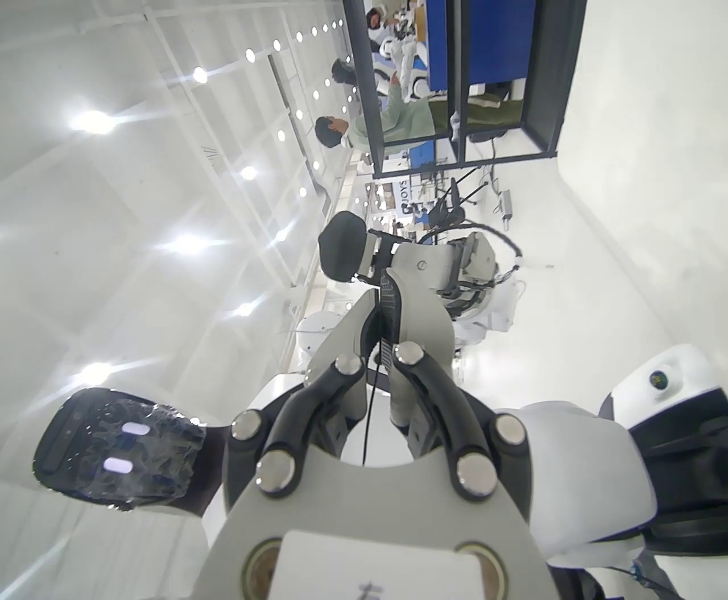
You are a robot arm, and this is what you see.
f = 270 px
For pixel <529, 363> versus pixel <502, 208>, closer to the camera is pixel <529, 363>.
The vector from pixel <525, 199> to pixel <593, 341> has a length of 1.44 m.
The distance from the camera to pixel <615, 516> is 0.32 m.
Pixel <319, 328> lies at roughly 0.58 m from the camera.
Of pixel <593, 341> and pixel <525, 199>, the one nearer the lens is pixel <593, 341>.
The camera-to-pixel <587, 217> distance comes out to 1.47 m.
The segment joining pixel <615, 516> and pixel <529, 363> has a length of 2.20 m.
